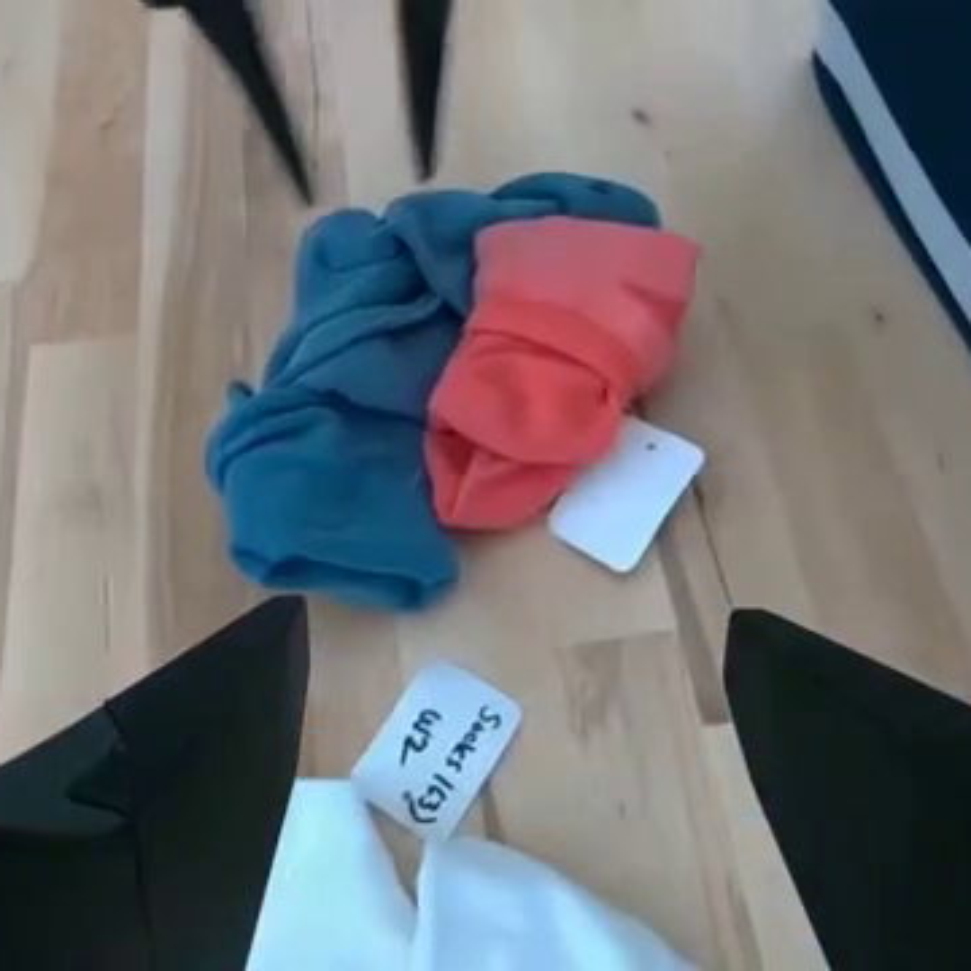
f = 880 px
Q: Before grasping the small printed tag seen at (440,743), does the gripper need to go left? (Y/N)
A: Y.
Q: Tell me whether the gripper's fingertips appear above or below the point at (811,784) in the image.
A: The gripper's fingertips appear above the point at (811,784) in the image.
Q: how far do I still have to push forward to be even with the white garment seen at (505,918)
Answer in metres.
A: Roughly 0.074 m ahead of the tips.
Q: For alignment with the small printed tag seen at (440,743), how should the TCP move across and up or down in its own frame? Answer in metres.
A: Shift 0.011 m left and 0.111 m down.
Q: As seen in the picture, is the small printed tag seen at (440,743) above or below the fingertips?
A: The small printed tag seen at (440,743) appears below the fingertips in the picture.
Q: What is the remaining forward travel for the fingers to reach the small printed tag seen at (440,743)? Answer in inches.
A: 5.1 in more.
